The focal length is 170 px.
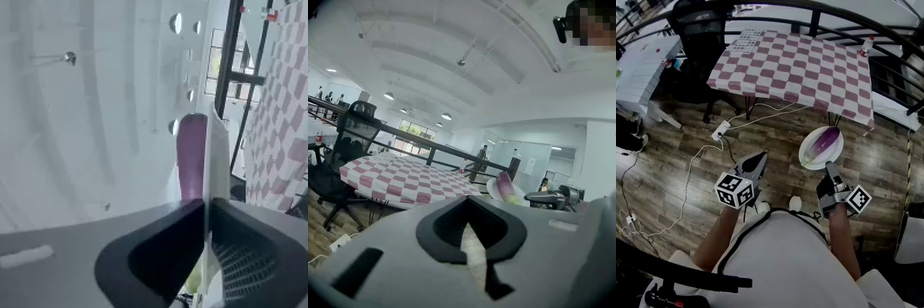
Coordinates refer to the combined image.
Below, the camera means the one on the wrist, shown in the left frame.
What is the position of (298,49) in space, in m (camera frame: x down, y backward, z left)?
(-0.379, -0.412, -0.509)

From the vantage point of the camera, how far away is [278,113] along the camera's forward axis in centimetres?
59.8

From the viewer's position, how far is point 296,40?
42.4cm

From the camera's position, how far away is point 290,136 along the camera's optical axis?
0.477 metres

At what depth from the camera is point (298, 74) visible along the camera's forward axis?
0.421 meters

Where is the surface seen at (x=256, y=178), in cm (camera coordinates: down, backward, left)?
(15.1, -83.5, -53.7)

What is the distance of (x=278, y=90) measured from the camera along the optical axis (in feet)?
2.014

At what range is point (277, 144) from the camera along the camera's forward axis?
0.591 metres

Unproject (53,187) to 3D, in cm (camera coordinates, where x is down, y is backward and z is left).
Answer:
(69.2, -352.1, 199.5)

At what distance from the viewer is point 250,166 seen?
38.91 inches

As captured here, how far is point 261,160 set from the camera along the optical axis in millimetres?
792

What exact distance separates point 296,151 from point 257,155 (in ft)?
1.417

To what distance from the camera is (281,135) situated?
548 millimetres
